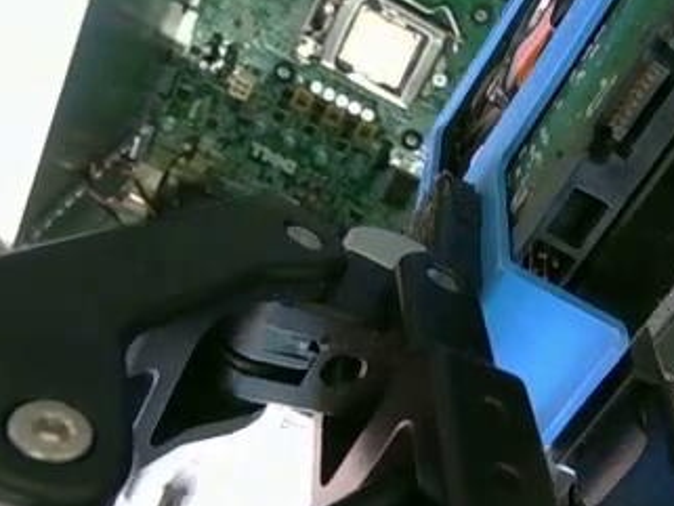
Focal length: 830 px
Q1. What's the depth to the spot at pixel <288, 349>, in cm?
A1. 10.5

Q2. Say the depth of the spot at pixel <1, 24>. In cm, please.
A2. 31.2

Q3. From the camera, how far is the spot at pixel <324, 393>, in cm?
A3. 10.9

Q4. depth of the spot at pixel <330, 169> relative to the spot at pixel <416, 297>, how much more
In cm, please.
A4. 36.1

Q5. How far away from the viewer does the spot at pixel <198, 156> sit, in cm?
A5. 47.7

Q6. So how far away from us is the spot at pixel <649, 162> in this picture, in cm?
A6. 12.1

